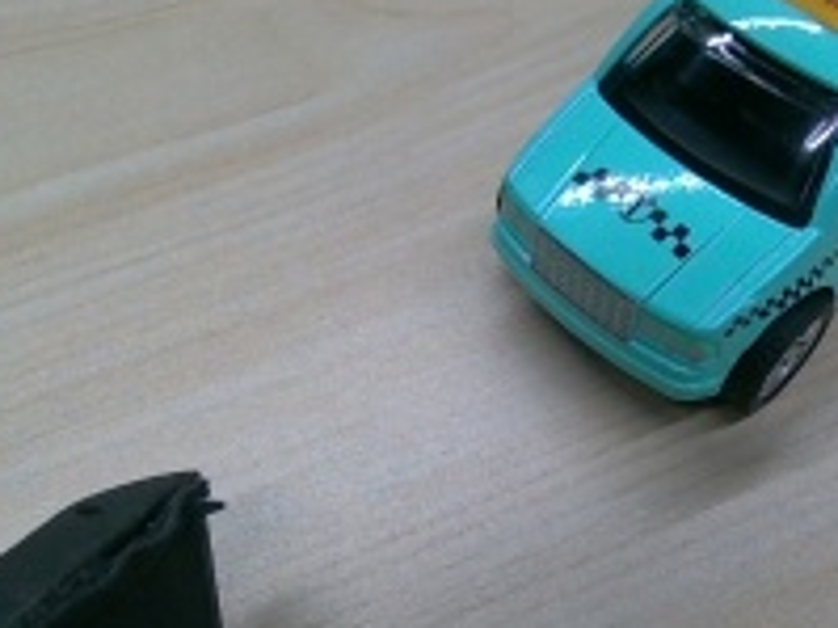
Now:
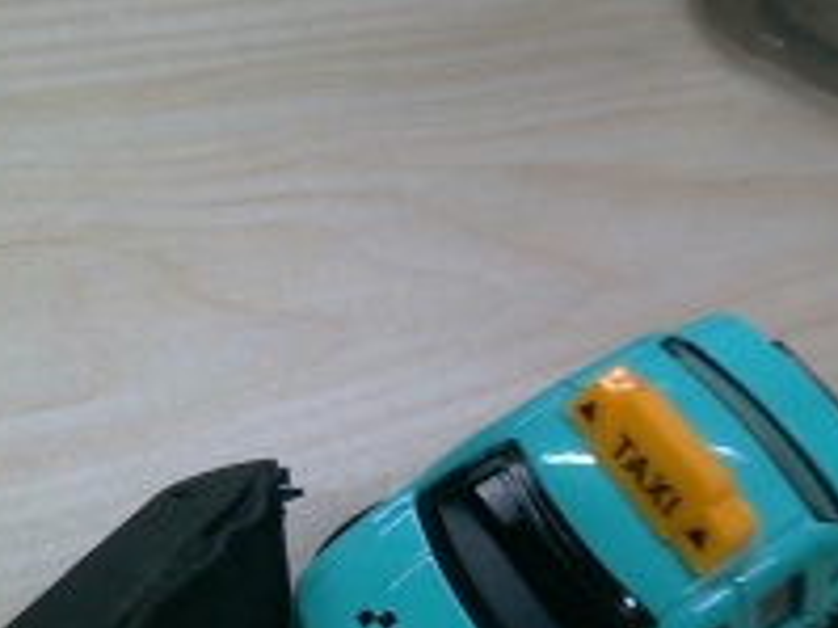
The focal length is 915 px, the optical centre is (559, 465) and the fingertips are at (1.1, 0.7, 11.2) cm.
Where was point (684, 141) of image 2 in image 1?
out of view
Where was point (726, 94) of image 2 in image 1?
out of view
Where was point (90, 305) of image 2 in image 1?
[285, 32]
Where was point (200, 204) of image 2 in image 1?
out of view
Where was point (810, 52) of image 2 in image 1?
out of view
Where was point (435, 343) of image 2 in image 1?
[594, 13]
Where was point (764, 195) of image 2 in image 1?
out of view
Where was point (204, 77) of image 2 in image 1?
out of view
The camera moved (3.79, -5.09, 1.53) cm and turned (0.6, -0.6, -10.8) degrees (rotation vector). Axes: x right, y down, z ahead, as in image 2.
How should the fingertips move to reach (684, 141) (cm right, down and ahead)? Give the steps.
In image 1: out of view, so can't triangulate
Estimated depth ≈ 15.2 cm
Right of the camera = (x − centre x) × depth / focal length = (684 − 559) × 15.2 / 915 = 2.1 cm
Down from the camera = (y − centre y) × depth / focal length = (141 − 465) × 15.2 / 915 = -5.4 cm
From the fingertips = (right, down, depth) − fingertips = (2.1, -5.4, 15.2) − (1.1, 0.7, 11.2) = (1.0, -6.1, 4.0) cm
Is that point where the fingertips would close? no
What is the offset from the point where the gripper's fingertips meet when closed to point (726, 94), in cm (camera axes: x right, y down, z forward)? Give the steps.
In image 1: out of view, so can't triangulate
Estimated depth ≈ 15.8 cm
Right of the camera = (x − centre x) × depth / focal length = (726 − 559) × 15.8 / 915 = 2.9 cm
Down from the camera = (y − centre y) × depth / focal length = (94 − 465) × 15.8 / 915 = -6.4 cm
From the fingertips = (right, down, depth) − fingertips = (2.9, -6.4, 15.8) − (1.1, 0.7, 11.2) = (1.8, -7.1, 4.6) cm
Is that point where the fingertips would close? no
